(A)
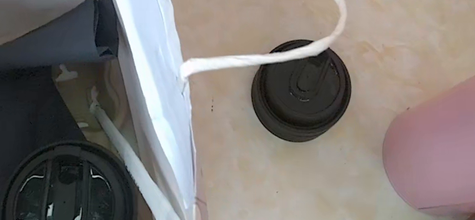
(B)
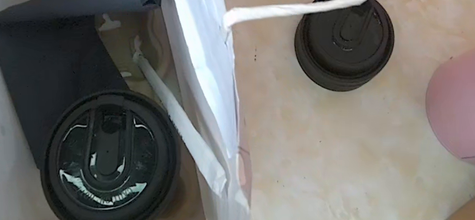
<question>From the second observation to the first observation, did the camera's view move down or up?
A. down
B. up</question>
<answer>B</answer>
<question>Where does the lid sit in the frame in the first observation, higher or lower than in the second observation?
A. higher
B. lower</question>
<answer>B</answer>
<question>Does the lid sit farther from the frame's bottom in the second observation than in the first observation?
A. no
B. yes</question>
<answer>B</answer>
